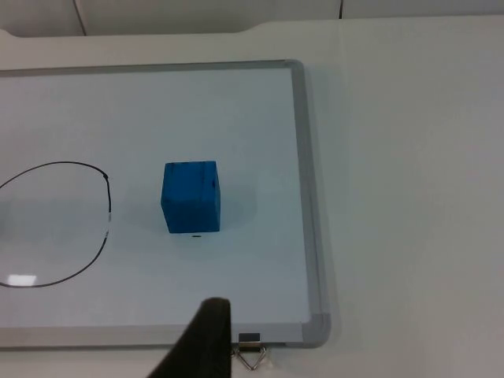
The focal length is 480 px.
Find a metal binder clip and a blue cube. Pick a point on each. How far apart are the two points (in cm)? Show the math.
Metal binder clip: at (249, 342), depth ≈ 38.8 cm
Blue cube: at (191, 192), depth ≈ 42.7 cm
Difference across the image ≈ 13.2 cm
Depth difference = 42.7 - 38.8 = 3.9 cm
Distance = √(difference across the image² + depth difference²) = √(13.2² + 3.9²) = 13.8 cm
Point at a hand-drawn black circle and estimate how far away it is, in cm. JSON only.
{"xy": [53, 163], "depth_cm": 53.6}
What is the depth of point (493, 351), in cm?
37.9
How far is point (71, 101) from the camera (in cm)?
60.5
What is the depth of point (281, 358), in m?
0.386
